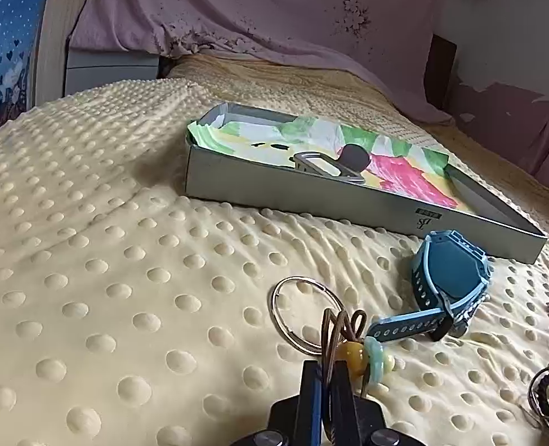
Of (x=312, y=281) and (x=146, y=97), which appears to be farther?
(x=146, y=97)

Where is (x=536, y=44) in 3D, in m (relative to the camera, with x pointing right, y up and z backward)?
(1.139, 0.913, -1.113)

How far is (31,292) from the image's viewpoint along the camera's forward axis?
121 millimetres

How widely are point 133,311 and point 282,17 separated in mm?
1682

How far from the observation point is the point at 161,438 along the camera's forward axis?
0.093m

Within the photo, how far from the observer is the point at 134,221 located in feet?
0.627

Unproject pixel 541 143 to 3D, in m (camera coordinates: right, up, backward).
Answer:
(0.982, 0.356, -1.011)

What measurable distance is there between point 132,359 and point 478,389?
0.161 meters

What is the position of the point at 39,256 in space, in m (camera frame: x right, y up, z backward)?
(-0.117, -0.010, -0.143)

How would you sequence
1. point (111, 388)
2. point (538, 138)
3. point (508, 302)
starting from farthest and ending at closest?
1. point (538, 138)
2. point (508, 302)
3. point (111, 388)

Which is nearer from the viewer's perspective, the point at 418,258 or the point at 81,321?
the point at 81,321

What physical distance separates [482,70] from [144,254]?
77.63 inches

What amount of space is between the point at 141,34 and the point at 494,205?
1340mm

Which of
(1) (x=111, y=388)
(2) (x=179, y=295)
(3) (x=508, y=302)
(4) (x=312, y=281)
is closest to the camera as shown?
(1) (x=111, y=388)

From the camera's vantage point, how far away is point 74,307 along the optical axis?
0.401 ft

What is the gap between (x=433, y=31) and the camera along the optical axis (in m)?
1.600

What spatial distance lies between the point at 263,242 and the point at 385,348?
3.65 inches

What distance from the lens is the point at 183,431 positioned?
0.098 meters

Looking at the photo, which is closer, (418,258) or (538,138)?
(418,258)

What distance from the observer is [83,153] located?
0.868ft

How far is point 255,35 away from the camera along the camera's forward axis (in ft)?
4.368

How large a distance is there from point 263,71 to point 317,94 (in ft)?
1.157

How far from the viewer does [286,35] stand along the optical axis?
4.728 feet
